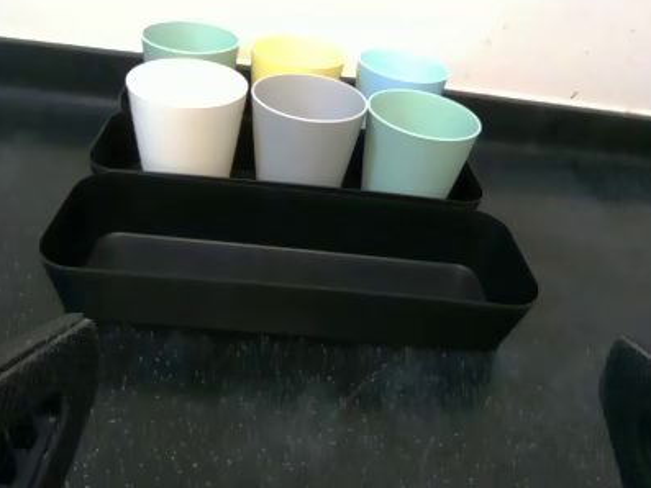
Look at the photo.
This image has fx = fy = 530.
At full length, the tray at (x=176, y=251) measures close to 27.2 centimeters.
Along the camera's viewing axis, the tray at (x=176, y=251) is 34.2 centimeters out.
